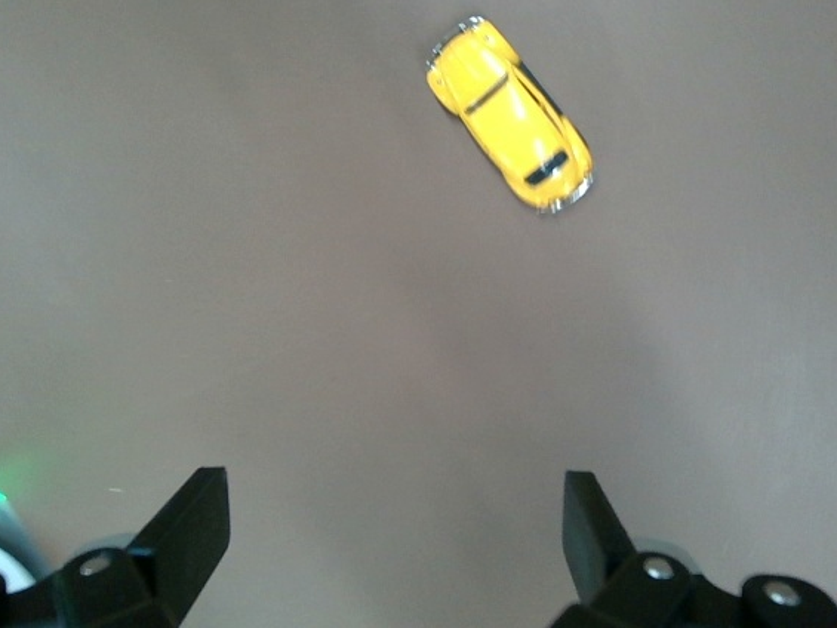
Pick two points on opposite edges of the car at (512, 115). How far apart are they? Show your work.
Actual size ≈ 4.2 cm
Opposite edges: (479, 143), (543, 91)
Size in pixels = √((543 - 479)² + (143 - 91)²) = 82 px
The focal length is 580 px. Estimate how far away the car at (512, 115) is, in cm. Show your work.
Depth = focal length · actual size / size in pixels = 580 · 4.2 / 82 = 29.7 cm
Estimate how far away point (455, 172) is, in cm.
34.2
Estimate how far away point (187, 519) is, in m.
0.125
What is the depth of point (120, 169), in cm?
38.5
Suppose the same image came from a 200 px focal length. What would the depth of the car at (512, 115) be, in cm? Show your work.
Depth = focal length · actual size / size in pixels = 200 · 4.2 / 82 = 10.2 cm
